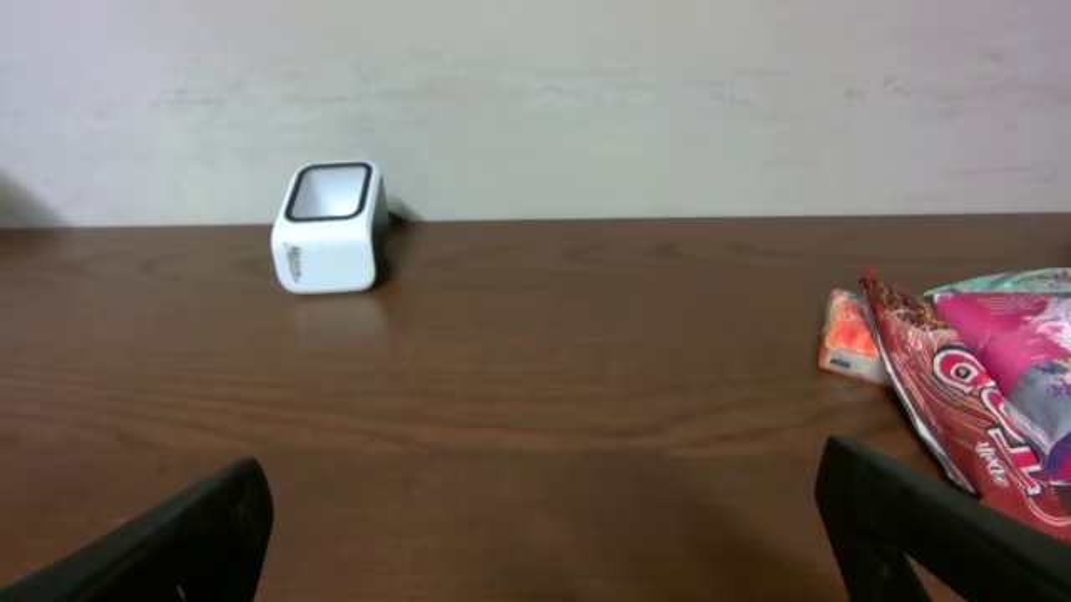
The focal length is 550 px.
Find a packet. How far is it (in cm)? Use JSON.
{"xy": [958, 408], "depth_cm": 30.0}
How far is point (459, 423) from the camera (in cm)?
34.8
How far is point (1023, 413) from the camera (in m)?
0.285
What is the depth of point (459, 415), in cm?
35.4
